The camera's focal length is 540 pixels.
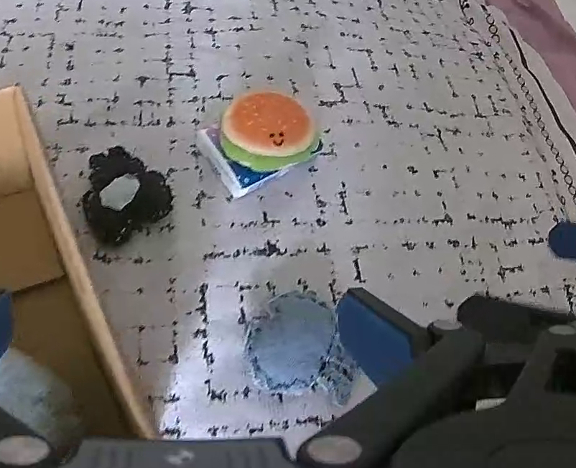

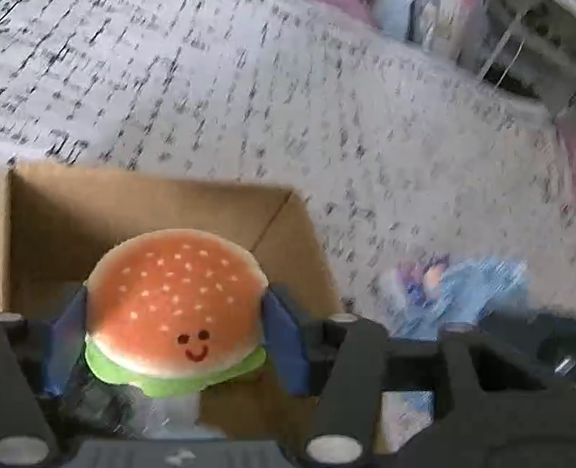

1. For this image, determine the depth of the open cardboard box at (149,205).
Around 264 millimeters
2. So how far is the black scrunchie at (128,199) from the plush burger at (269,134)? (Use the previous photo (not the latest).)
Around 96 millimeters
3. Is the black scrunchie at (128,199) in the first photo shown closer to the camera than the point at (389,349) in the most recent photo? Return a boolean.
False
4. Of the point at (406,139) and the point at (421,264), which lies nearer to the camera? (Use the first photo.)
The point at (421,264)
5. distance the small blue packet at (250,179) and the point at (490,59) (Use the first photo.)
Around 335 millimeters
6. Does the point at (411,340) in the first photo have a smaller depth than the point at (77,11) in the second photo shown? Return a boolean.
True
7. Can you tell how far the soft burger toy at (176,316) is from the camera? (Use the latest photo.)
Around 137 millimeters
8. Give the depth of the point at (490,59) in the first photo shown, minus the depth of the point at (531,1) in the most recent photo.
-522 millimeters
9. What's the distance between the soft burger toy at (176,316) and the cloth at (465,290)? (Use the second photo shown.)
Around 113 millimeters
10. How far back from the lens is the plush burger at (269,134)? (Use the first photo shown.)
Around 319 millimeters
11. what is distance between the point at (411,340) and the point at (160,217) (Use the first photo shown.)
Around 240 millimeters
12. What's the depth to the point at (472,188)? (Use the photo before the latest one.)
Around 413 millimeters
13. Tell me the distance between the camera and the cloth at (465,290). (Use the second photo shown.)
Around 195 millimeters
